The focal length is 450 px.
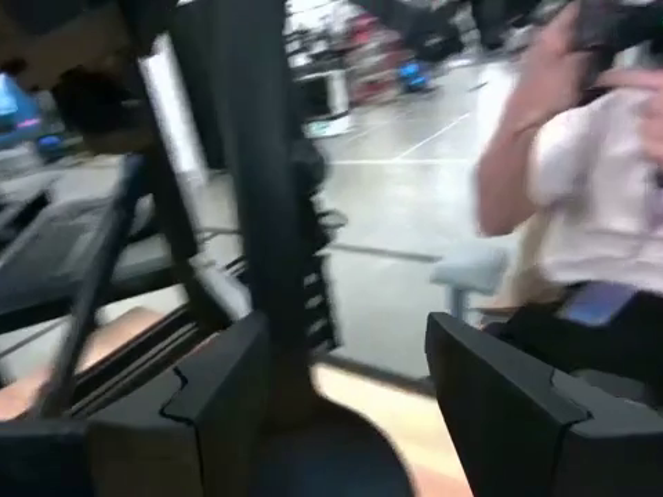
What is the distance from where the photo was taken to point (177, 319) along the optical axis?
556 millimetres

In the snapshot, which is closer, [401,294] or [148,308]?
[148,308]

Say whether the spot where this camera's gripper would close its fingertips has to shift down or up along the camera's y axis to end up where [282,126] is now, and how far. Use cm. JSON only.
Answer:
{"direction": "up", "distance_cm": 5.1}

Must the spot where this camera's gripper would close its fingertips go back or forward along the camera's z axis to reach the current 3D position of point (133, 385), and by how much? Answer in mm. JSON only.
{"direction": "forward", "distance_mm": 368}

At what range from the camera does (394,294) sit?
2.149 m

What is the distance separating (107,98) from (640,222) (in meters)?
0.792

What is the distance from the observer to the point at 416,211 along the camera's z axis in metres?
3.028

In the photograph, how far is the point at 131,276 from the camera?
0.629 metres

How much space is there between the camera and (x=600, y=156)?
2.478ft

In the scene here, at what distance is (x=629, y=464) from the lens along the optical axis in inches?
1.94

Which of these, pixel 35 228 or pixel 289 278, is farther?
pixel 35 228

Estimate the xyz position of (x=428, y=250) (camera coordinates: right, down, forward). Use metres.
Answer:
(0.533, 0.012, 2.503)

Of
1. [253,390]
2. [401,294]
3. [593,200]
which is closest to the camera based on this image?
[253,390]

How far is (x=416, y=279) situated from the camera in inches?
88.52

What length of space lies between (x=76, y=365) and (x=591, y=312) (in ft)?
2.281

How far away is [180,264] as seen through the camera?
0.517 metres

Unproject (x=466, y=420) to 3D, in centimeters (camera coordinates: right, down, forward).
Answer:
(2.6, 3.3, 8.7)

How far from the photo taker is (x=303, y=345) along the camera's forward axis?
0.125 metres

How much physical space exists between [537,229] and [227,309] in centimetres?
63.8

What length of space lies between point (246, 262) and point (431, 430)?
31.8cm

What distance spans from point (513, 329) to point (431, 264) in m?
1.634

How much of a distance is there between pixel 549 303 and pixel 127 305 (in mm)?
700

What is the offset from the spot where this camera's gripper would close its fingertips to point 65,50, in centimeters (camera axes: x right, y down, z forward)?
(-7.2, -7.1, 0.0)

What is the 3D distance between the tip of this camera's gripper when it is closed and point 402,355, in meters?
1.704

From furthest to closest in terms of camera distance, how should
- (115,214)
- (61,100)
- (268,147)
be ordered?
(115,214)
(61,100)
(268,147)

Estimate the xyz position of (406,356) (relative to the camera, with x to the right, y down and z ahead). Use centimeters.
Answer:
(28.9, 41.9, 174.3)

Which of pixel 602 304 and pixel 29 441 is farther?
pixel 602 304
